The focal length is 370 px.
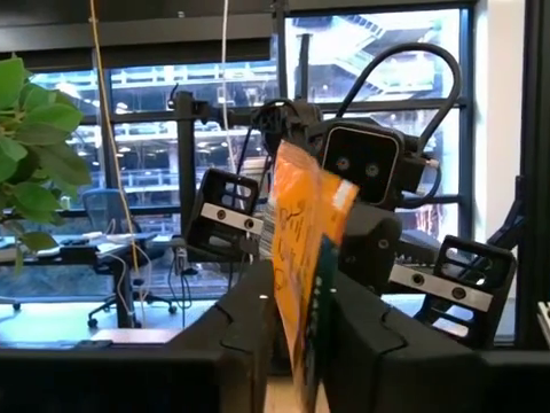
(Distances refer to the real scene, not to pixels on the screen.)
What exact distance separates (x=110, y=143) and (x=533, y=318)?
9.947 feet

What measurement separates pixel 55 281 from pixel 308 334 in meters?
3.83

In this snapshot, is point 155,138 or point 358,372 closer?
point 358,372

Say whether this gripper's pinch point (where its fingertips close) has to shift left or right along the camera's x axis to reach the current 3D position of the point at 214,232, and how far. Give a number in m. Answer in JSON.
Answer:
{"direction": "left", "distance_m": 0.046}

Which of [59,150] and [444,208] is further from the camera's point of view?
[444,208]

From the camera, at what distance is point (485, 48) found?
2748 mm

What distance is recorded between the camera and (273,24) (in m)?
2.79

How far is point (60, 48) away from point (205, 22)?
1164 millimetres

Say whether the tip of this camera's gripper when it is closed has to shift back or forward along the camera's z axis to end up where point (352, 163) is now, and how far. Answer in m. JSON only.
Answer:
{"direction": "forward", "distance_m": 0.128}

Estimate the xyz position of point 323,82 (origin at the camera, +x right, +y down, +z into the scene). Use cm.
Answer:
(40.2, -103.2, 311.3)

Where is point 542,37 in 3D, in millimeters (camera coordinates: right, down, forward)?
(353, -223, 504)

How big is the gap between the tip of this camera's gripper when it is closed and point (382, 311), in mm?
41

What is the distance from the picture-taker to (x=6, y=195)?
25.3 centimetres

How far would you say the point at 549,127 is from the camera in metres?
0.52

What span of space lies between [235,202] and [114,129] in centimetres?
324.8

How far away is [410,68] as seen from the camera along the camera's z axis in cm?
315.3

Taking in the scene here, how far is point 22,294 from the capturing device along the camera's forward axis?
323.2cm

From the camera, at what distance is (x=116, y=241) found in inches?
79.66

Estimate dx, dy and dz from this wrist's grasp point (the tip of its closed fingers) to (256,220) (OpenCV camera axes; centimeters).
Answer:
(-1.8, -1.1, 13.0)

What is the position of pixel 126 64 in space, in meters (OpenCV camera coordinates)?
(-1.169, -1.114, 2.873)

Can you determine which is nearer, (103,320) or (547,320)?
(547,320)

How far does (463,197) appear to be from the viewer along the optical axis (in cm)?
306.8

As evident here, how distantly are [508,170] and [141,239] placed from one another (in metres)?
2.55

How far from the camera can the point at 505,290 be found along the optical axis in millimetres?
192

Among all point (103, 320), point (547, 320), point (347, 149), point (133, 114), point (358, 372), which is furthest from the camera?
point (133, 114)

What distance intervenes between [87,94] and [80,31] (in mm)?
460

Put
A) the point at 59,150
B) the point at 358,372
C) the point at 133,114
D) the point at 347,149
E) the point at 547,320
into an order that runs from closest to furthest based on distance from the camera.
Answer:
the point at 358,372
the point at 347,149
the point at 59,150
the point at 547,320
the point at 133,114
